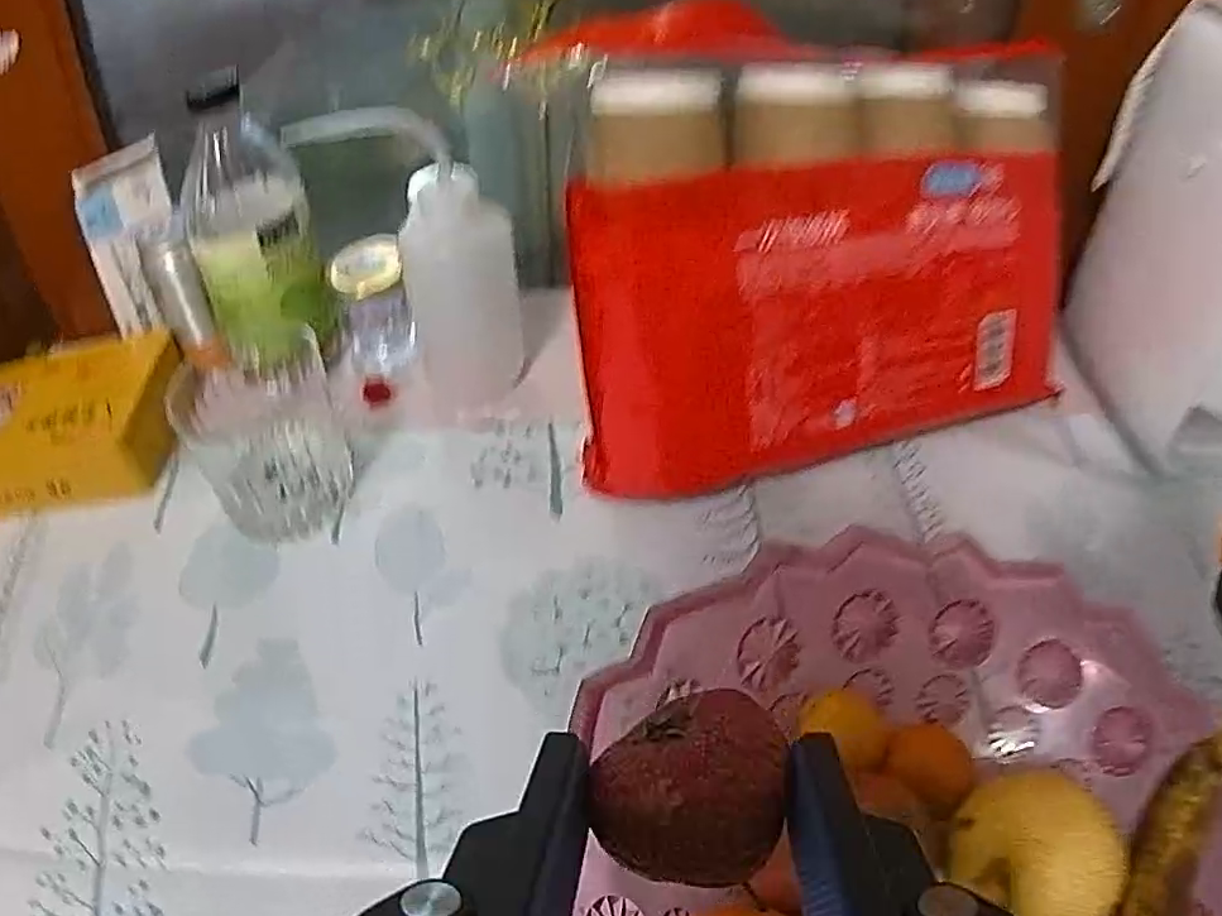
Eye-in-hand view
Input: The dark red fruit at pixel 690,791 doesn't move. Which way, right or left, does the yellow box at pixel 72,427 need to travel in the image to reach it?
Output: right
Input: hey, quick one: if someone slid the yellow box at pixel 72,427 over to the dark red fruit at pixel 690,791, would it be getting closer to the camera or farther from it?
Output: closer
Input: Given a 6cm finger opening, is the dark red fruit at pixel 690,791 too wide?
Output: no
